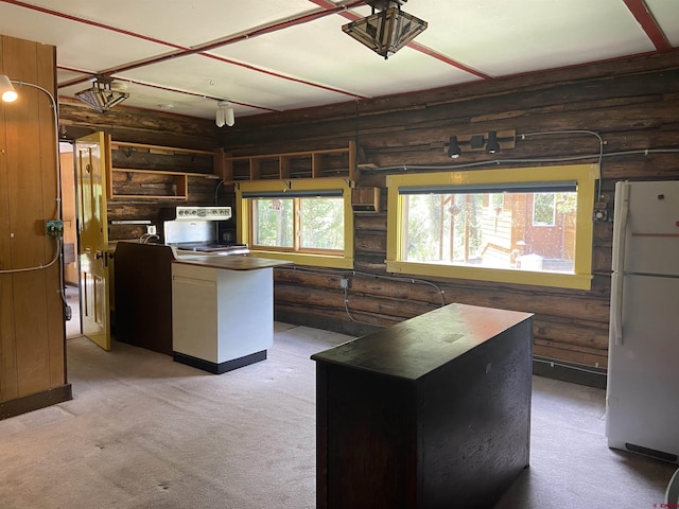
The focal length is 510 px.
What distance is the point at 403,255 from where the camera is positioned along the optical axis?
206 inches

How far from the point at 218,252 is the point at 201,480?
338cm

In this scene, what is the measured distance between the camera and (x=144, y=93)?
5051mm

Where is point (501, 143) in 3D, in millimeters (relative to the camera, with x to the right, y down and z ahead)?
(1394, -955, 4430)

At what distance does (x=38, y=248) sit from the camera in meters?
3.56

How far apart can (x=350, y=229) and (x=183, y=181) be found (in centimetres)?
214

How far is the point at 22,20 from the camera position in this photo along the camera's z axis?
10.0ft

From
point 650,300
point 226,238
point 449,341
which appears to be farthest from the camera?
point 226,238

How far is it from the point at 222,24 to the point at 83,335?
3933mm

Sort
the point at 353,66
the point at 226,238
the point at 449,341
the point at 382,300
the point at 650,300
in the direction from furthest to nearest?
the point at 226,238
the point at 382,300
the point at 353,66
the point at 650,300
the point at 449,341

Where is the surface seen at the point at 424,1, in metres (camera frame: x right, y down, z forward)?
(0.46, -1.35, 2.75)

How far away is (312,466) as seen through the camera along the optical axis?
289 cm

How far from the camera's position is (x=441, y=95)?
15.6 ft

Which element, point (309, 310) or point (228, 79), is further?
point (309, 310)

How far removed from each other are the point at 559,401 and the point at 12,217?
4.08 meters

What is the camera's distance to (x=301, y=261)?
6.00 meters

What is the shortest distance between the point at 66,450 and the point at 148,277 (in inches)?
84.0

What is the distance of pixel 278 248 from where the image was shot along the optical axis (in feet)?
20.8

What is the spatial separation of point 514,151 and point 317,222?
2437mm

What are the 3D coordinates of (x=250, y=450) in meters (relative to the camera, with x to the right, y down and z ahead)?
(-0.53, 1.17, 3.07)

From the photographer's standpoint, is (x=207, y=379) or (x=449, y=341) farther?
(x=207, y=379)

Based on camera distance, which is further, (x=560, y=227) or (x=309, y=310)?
(x=309, y=310)

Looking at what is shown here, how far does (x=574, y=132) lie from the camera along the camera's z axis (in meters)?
4.09
